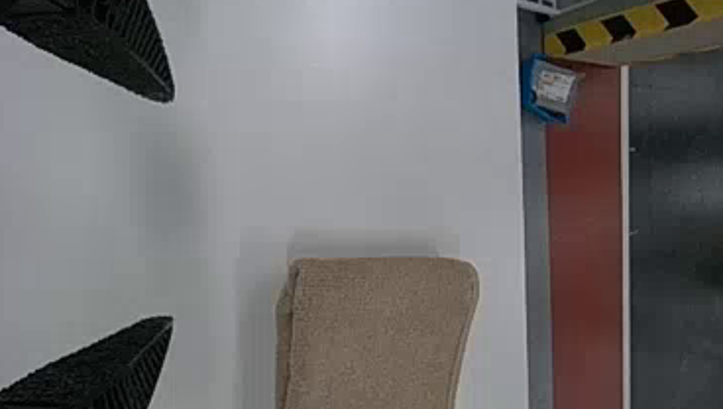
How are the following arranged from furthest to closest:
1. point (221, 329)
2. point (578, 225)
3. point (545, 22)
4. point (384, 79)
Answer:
point (578, 225)
point (545, 22)
point (384, 79)
point (221, 329)

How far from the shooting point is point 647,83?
9.293 ft

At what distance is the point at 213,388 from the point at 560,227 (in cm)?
221.1

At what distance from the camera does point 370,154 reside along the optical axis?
1.109ft

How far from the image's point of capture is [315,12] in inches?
11.94

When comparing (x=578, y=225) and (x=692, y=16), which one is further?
(x=578, y=225)

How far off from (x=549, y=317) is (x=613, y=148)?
1125 millimetres

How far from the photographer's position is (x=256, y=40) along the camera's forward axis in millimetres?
276

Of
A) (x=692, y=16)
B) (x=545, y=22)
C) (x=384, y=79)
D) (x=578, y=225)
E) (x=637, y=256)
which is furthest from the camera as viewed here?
(x=637, y=256)

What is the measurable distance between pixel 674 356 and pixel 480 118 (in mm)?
3897

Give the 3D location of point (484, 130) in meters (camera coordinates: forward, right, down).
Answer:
(0.427, 0.121, -0.073)

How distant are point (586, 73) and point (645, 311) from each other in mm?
1709

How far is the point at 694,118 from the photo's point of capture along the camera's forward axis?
135.57 inches

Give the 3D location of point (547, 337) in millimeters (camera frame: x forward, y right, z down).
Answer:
(2128, 913, 656)

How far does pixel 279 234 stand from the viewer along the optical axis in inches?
11.44

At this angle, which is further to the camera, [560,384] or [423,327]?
[560,384]

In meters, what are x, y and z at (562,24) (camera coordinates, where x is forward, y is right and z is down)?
(1.918, 0.887, -0.795)

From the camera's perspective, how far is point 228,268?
10.58 inches

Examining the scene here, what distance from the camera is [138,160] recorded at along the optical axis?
0.23 meters

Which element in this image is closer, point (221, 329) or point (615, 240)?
point (221, 329)

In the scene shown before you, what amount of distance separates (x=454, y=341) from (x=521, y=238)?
0.16m

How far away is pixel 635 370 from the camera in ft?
9.34

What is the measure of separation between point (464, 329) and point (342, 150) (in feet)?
0.64
